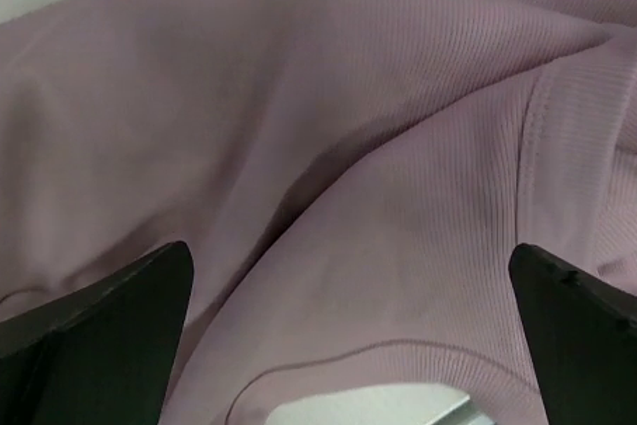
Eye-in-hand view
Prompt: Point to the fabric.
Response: (375, 103)

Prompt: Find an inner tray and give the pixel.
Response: inner tray not found

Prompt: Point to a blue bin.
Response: not visible

